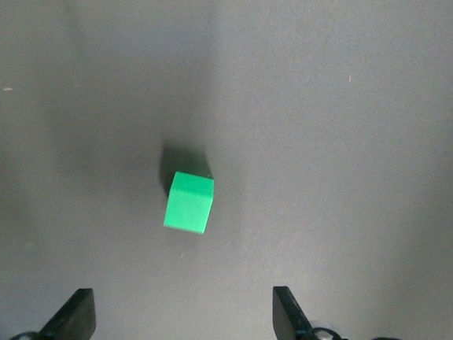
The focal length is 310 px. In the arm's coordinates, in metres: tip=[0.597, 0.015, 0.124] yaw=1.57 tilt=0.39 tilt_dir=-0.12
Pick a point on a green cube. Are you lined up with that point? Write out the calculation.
Green cube: pixel (191, 192)
Spot straight below the gripper: (195, 216)
Offset right in the image: about -0.003 m
Offset up in the image: about 0.020 m
Image right, in the arm's axes = (cos(yaw), sin(yaw)) = (cos(1.57), sin(1.57)) = (0.001, 1.000)
Image up, in the arm's axes = (-sin(yaw), cos(yaw)) = (-1.000, 0.001)
Move = offset right * image right + offset up * image up = -0.003 * (0.001, 1.000) + 0.020 * (-1.000, 0.001) = (-0.020, -0.003) m
Target = tip + move = (0.597, 0.015) + (-0.020, -0.003) = (0.577, 0.012) m
Length of the move = sqrt((-0.020)^2 + (-0.003)^2) = 0.02022 m
Lined up (within 0.02 m)? 0.02022 >= 0.02, so no
